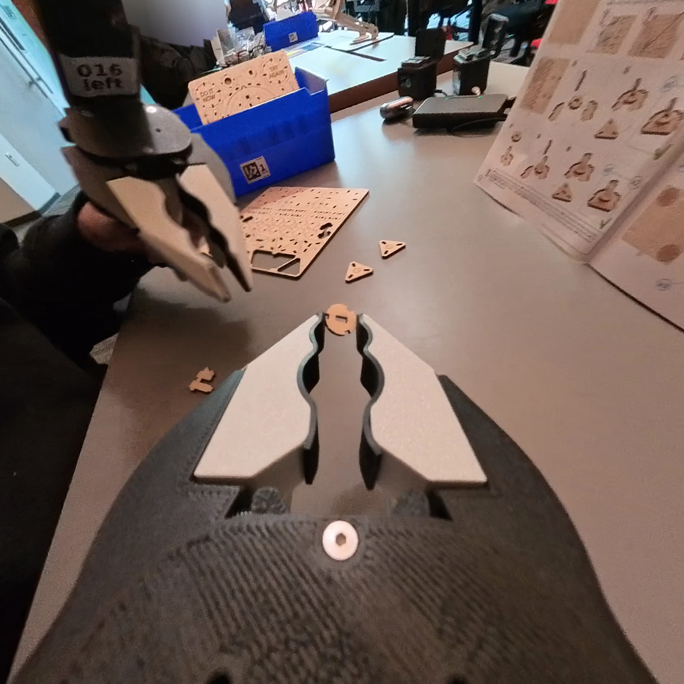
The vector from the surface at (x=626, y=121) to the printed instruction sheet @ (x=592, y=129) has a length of 26 mm.
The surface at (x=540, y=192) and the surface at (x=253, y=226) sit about 336 mm from each other.
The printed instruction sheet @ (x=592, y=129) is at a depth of 228 mm.
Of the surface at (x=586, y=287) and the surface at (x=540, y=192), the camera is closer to the surface at (x=586, y=287).
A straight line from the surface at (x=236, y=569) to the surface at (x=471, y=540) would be 40 mm long.
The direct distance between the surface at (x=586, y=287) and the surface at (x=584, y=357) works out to 69 mm.
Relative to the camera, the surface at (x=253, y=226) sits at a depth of 397 mm.
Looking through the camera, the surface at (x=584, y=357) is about 191 mm away.
